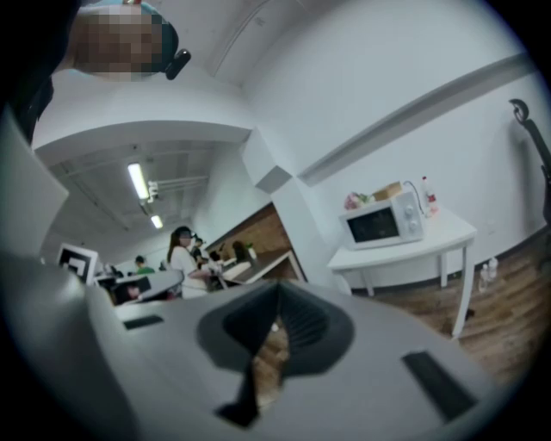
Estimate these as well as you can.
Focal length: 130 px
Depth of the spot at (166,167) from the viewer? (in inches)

90.4 inches

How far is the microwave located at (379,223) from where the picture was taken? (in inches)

22.9 inches

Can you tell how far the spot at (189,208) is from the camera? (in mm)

4570 millimetres

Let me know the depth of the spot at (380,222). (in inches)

22.6 inches

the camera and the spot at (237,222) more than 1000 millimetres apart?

yes

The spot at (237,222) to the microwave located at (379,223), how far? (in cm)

221.8 centimetres

